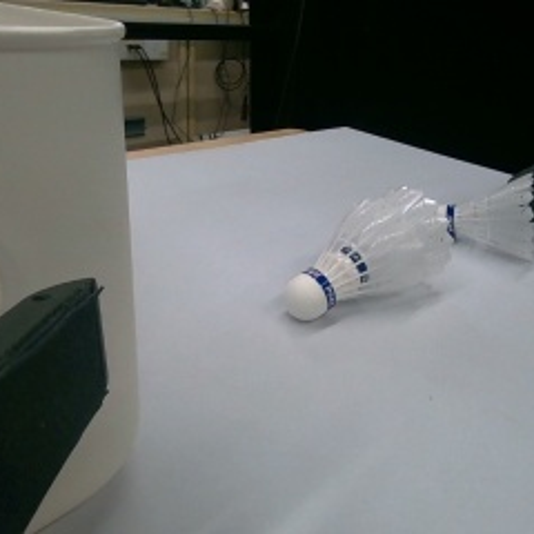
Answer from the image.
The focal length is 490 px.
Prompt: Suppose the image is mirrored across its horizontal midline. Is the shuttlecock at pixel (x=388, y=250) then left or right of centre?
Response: Right.

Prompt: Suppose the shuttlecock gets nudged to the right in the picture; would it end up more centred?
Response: No.

